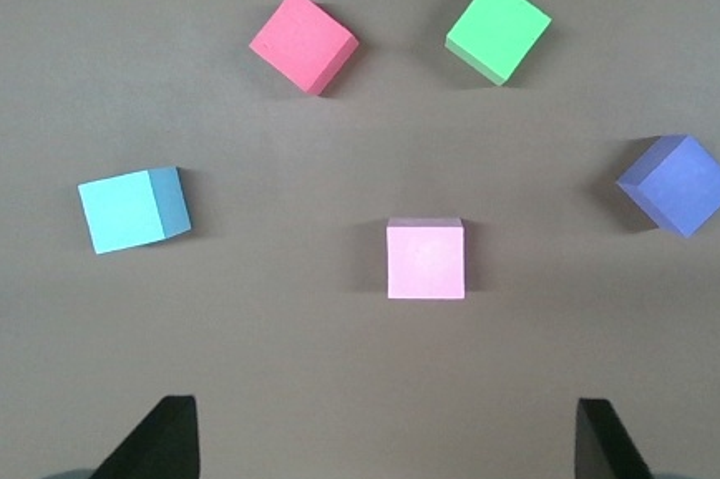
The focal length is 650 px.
In the camera picture, the vertical way to aim at the purple block seen at <677, 181> is up.
The lateral offset of the green block seen at <500, 27> from the gripper fingertips is seven centimetres to the right.
The straight-line distance between the gripper tips and the pink block seen at <301, 40> is forty centimetres.
Aligning the TCP with the purple block seen at <677, 181> requires a shift to the right.
